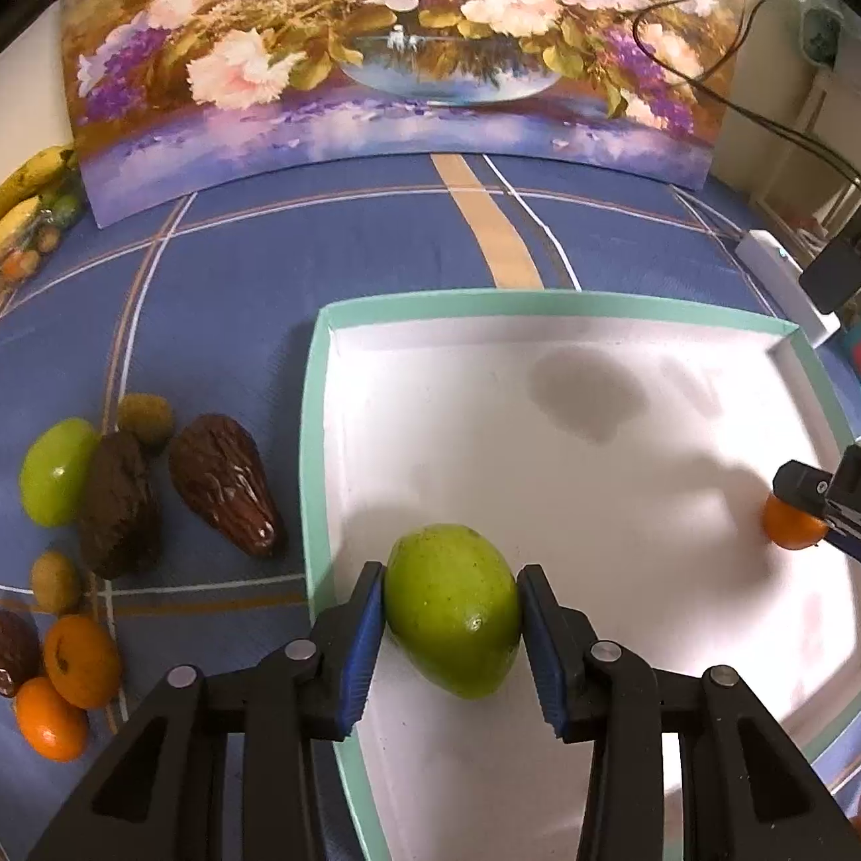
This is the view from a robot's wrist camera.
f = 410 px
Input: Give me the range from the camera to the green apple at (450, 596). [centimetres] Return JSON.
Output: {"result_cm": 9.5}
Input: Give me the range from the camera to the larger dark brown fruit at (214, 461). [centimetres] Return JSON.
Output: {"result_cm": 11.9}
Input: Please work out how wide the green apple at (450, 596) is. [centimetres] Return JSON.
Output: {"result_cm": 3.5}
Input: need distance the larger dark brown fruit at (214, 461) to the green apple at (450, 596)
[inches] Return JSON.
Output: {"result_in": 3.5}
